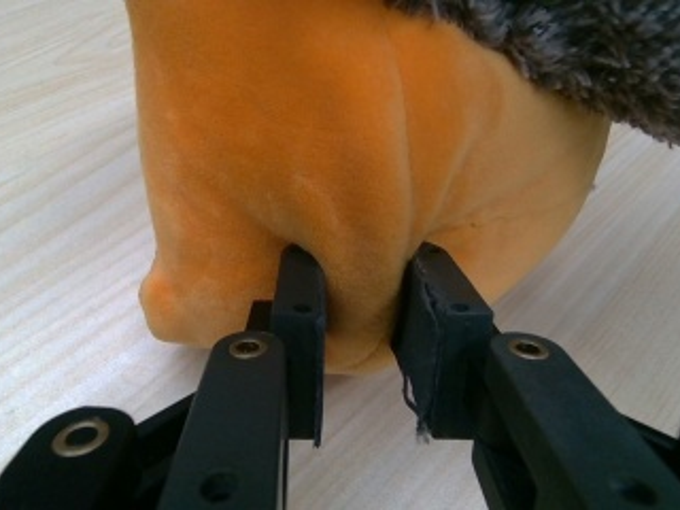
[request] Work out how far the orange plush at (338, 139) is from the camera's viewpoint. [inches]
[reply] 3.6in
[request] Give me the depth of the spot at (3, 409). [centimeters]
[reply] 13.4cm
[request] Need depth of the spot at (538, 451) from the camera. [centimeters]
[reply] 5.6cm
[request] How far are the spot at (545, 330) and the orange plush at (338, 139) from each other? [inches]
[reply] 4.9in
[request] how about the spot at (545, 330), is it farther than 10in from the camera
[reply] No
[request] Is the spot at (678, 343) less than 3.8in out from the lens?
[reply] No
